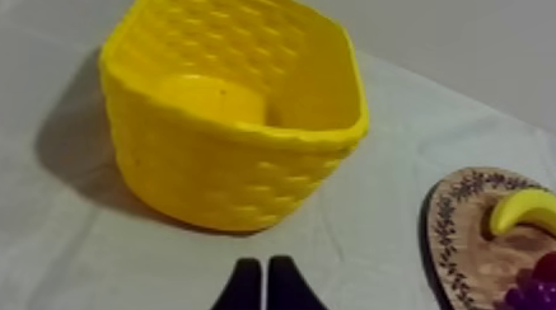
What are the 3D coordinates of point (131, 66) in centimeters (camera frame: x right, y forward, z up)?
(-12.2, 39.6, 7.4)

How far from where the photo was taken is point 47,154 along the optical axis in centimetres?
37.0

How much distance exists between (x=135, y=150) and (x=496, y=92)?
597 mm

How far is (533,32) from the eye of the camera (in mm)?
652

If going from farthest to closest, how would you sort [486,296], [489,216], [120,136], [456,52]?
[456,52]
[489,216]
[486,296]
[120,136]

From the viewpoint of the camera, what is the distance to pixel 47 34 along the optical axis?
49.3 cm

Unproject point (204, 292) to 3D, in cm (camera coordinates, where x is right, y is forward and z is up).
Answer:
(-4.9, 32.1, -9.3)

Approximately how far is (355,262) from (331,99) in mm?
135

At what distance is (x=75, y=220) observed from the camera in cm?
33.3

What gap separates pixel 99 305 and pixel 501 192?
431 millimetres

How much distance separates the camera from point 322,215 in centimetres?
41.8

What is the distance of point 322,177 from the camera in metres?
0.34

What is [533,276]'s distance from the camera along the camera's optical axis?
0.41m

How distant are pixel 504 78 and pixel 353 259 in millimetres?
473

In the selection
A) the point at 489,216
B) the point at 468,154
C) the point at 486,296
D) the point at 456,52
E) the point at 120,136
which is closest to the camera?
the point at 120,136

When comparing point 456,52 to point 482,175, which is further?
point 456,52

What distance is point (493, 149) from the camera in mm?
607

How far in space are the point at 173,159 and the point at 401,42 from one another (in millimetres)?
488

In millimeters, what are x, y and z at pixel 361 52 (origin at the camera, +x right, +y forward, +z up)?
(124, 710, 151)

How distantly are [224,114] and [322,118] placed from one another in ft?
0.36

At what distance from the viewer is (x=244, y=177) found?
0.32 metres

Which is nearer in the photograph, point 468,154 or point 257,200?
point 257,200

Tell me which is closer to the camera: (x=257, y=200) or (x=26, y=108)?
(x=257, y=200)
